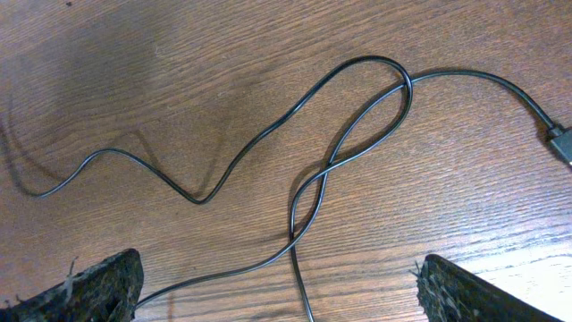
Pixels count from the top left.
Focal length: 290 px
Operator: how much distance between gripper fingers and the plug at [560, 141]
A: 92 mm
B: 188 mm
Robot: B
